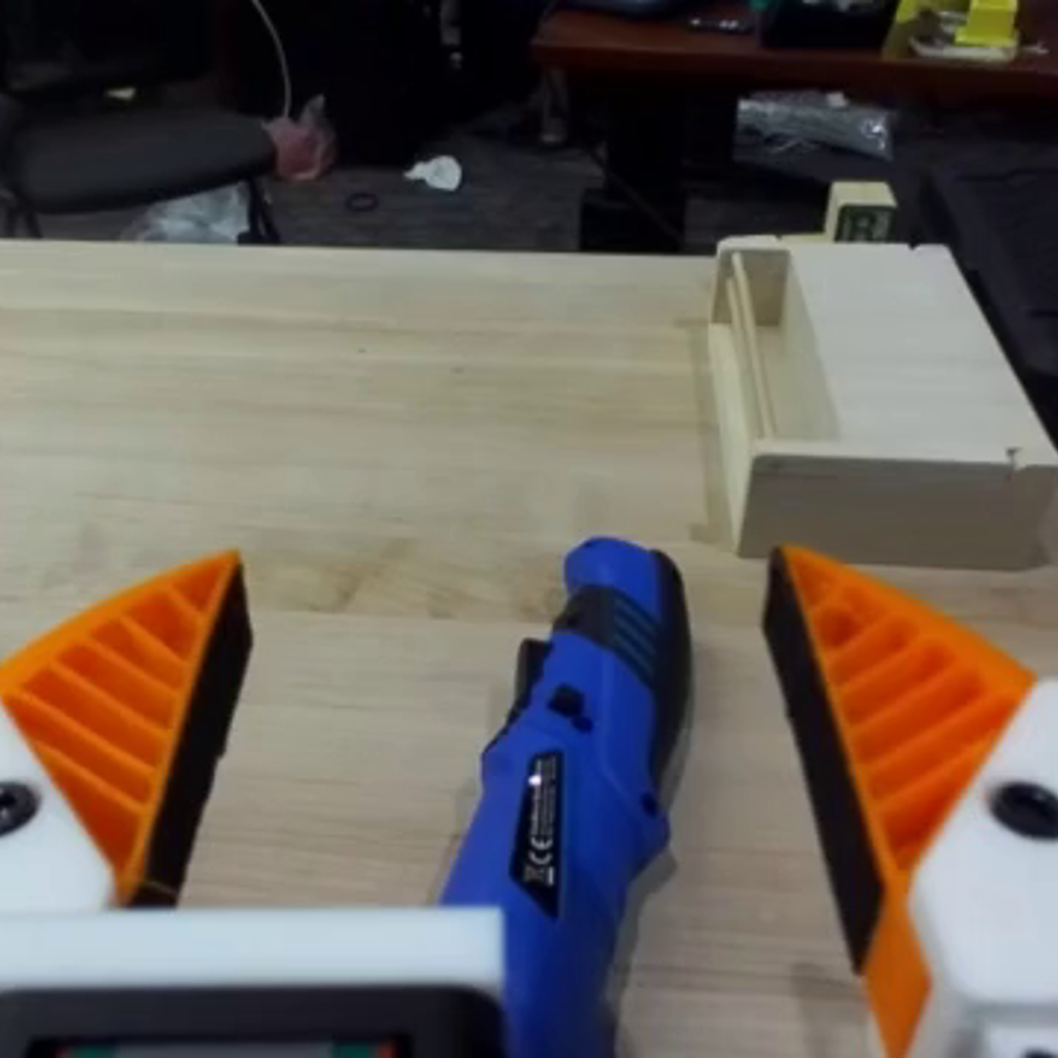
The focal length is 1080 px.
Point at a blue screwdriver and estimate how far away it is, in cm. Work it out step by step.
Pixel: (568, 768)
Edge pixels: (480, 776), (668, 824)
Apparent size = √((668 - 480)² + (824 - 776)²) = 194 px
Physical size ≈ 5.4 cm
Distance from the camera = focal length × physical size / apparent size = 1080 × 5.4 / 194 = 30.1 cm
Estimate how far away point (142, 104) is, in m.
2.40
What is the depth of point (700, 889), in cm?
31.6
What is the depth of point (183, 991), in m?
0.09
